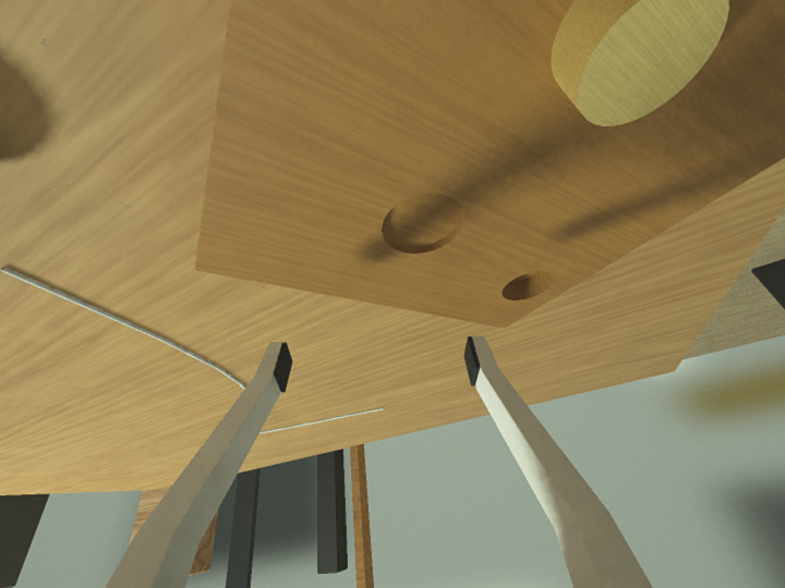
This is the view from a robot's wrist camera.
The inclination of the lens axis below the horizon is 32°.
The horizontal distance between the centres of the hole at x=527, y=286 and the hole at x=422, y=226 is 9.0 cm.
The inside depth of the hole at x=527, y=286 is 1.4 cm.
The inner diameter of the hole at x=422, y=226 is 3.6 cm.
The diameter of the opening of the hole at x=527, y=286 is 3.0 cm.
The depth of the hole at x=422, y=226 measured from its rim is 0.5 cm.
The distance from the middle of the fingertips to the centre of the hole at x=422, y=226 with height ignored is 3.7 cm.
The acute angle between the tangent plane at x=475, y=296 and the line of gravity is 90°.
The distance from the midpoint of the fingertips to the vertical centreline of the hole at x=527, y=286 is 9.8 cm.
